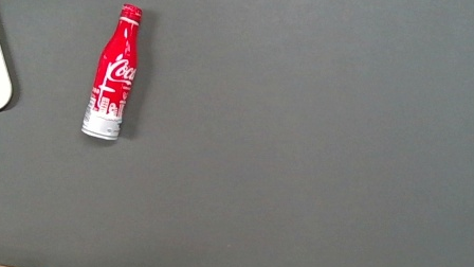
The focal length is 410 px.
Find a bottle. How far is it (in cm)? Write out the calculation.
Location: (117, 64)
Edges: (97, 137), (134, 6)
Size in the image = √((134 - 97)² + (137 - 6)²) = 136 px
Real size ≈ 18.6 cm
Depth = focal length × real size / size in the image = 410 × 18.6 / 136 = 56.1 cm
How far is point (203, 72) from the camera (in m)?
0.599
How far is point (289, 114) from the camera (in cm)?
60.9
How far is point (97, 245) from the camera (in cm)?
65.2
